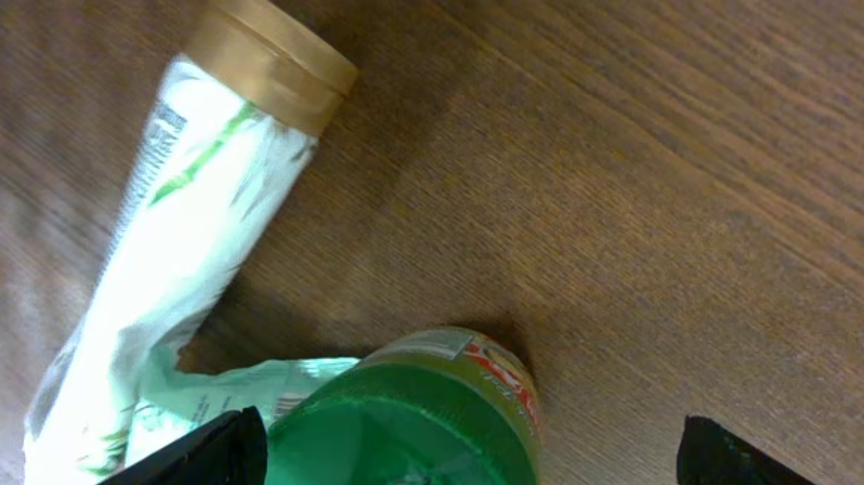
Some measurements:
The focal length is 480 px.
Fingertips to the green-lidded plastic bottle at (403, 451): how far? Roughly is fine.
11 mm.
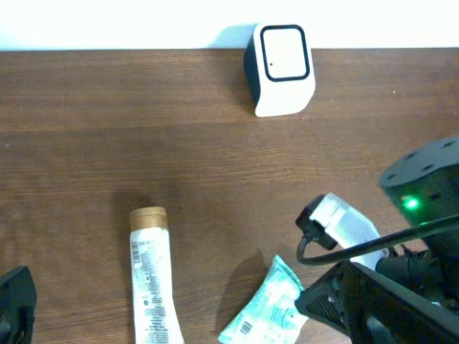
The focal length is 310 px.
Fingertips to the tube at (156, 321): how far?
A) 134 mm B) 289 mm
B) 289 mm
